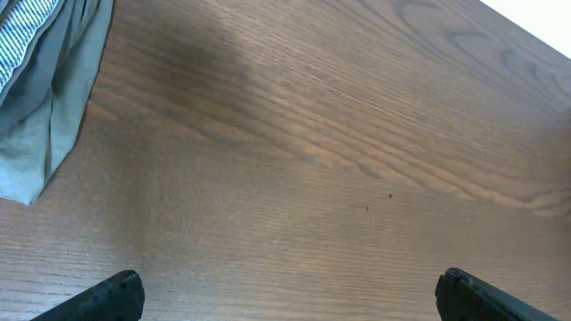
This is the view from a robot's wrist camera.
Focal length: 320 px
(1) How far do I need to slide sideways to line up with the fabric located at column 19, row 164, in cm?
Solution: Relative to the jaws, the side-to-side position of the fabric located at column 19, row 164 is 17.1cm to the left.
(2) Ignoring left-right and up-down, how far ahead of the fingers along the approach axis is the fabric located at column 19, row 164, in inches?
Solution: The axial distance from the jaws to the fabric located at column 19, row 164 is 4.2in.
